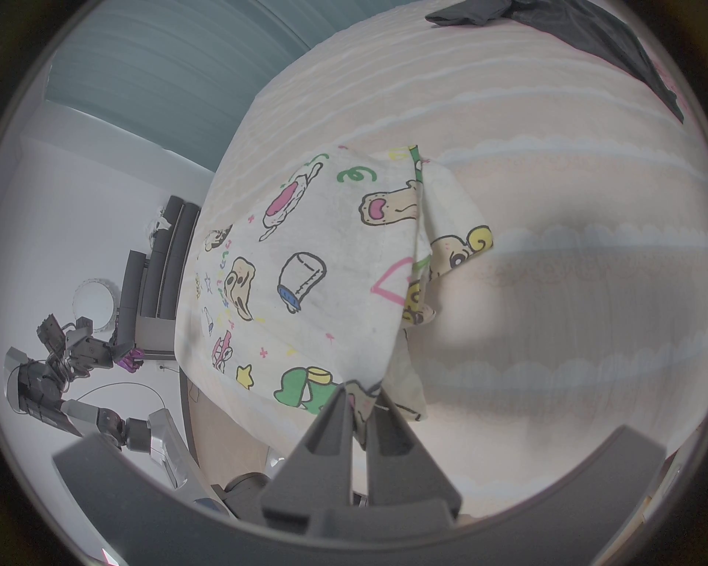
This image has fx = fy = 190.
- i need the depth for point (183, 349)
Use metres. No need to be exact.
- about 0.38 m
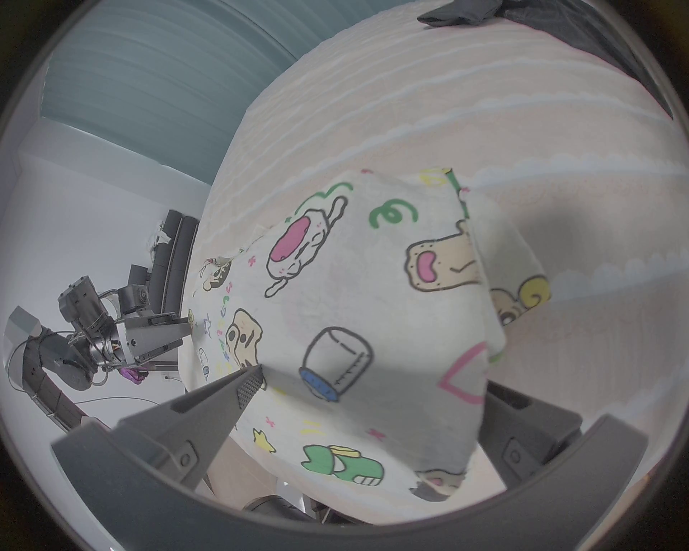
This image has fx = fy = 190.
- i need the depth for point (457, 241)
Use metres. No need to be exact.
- about 0.07 m
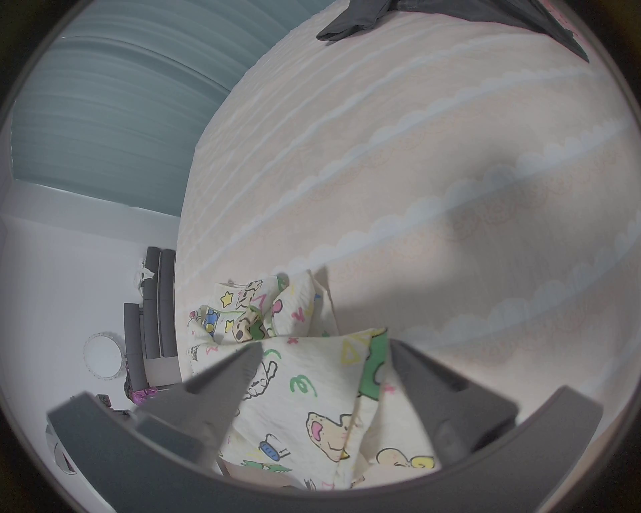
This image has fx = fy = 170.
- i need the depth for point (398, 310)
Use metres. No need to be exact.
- about 0.10 m
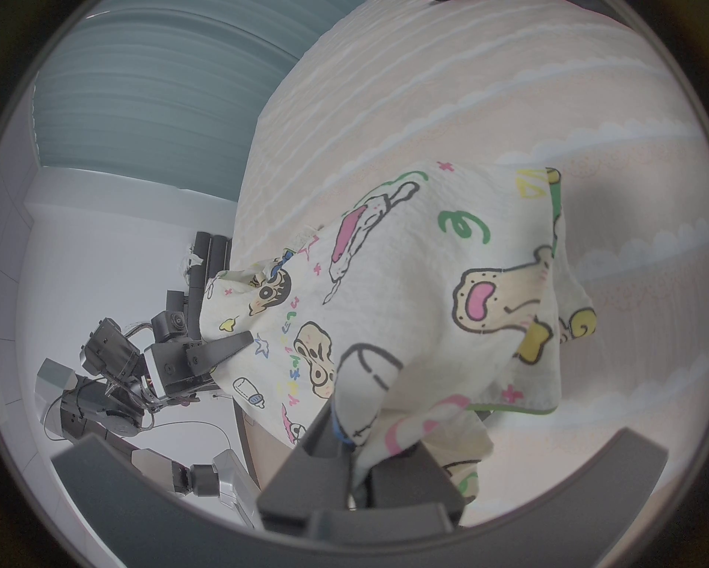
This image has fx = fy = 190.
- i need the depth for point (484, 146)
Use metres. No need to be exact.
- about 0.10 m
